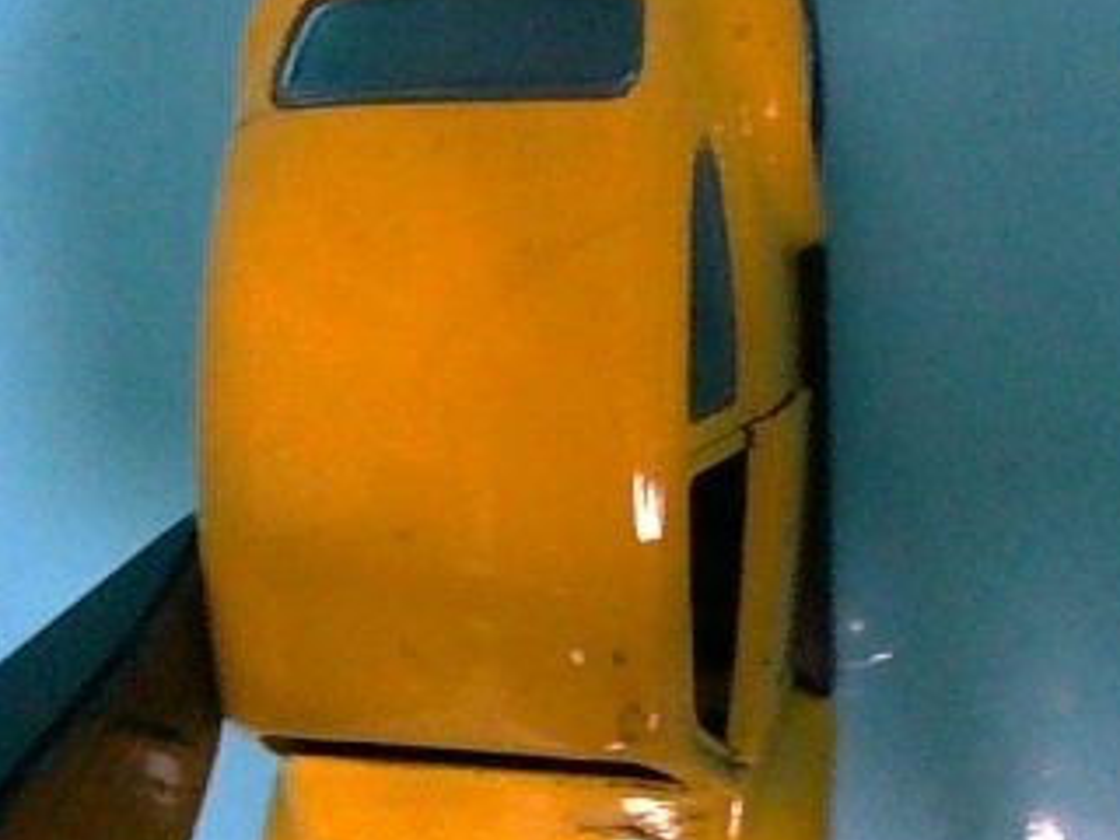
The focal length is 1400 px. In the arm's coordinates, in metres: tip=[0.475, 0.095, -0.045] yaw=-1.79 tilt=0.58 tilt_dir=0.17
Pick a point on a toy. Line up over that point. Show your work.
Toy: pixel (509, 421)
Spot straight below the gripper: (789, 524)
Offset right in the picture ≈ -0.013 m
Offset up in the picture ≈ 0.009 m
Picture right, in the arm's axes = (cos(yaw), sin(yaw)) = (cos(-1.79), sin(-1.79)) = (-0.217, -0.976)
Picture up, in the arm's axes = (-sin(yaw), cos(yaw)) = (0.976, -0.217)
Move = offset right · picture right + offset up · picture up = -0.013 · (-0.217, -0.976) + 0.009 · (0.976, -0.217) = (0.012, 0.011) m
Target = tip + move = (0.475, 0.095) + (0.012, 0.011) = (0.487, 0.106) m
Distance to move = √(0.012² + 0.011²) = 0.016 m
Lined up before the move (within 0.02 m)? 0.016 < 0.02, so yes
